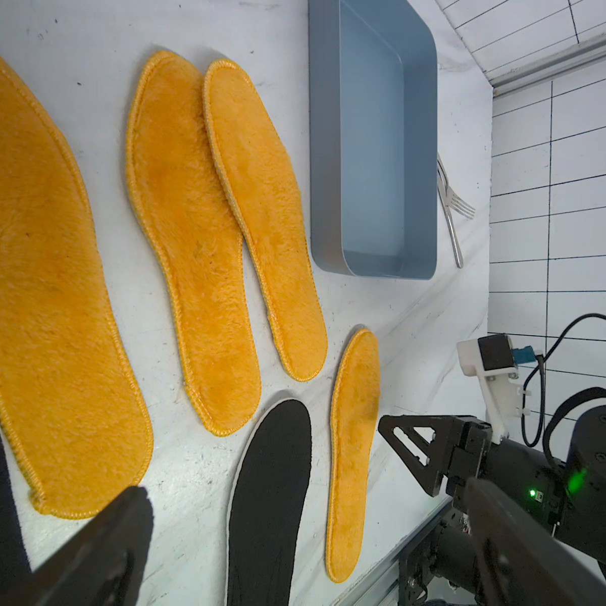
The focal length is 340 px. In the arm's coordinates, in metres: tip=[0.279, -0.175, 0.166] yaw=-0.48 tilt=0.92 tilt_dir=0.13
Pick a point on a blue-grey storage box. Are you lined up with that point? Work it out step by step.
Blue-grey storage box: pixel (372, 158)
Spot straight below the gripper: (110, 400)
Gap right in the image ≈ 0.273 m
Gap up in the image ≈ 0.207 m
Image right, in the arm's axes = (cos(yaw), sin(yaw)) = (cos(-0.48), sin(-0.48)) = (0.887, -0.462)
Image up, in the arm's axes = (-sin(yaw), cos(yaw)) = (0.462, 0.887)
Move = gap right × image right + gap up × image up = 0.273 × (0.887, -0.462) + 0.207 × (0.462, 0.887) = (0.338, 0.057) m
Goal = tip + move = (0.279, -0.175) + (0.338, 0.057) = (0.617, -0.118) m
Length of the move = √(0.338² + 0.057²) = 0.343 m
Lined up (within 0.02 m)? 0.343 ≥ 0.02, so no
